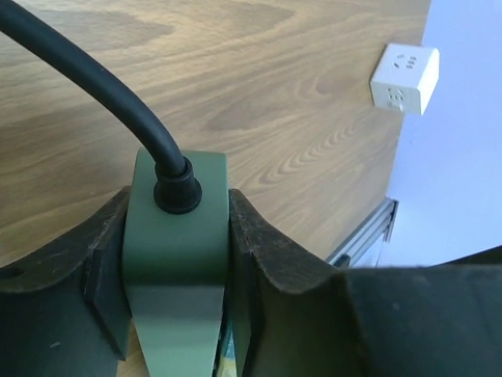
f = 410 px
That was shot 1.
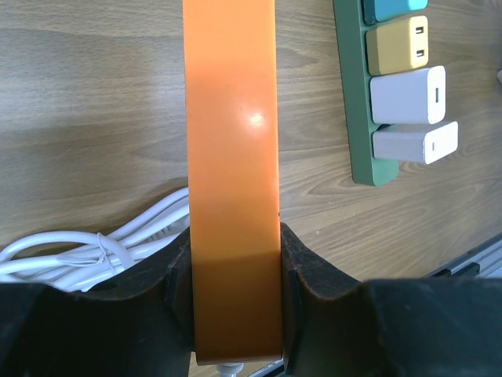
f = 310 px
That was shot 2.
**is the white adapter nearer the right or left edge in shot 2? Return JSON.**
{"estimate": "right"}

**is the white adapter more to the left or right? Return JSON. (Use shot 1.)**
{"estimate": "right"}

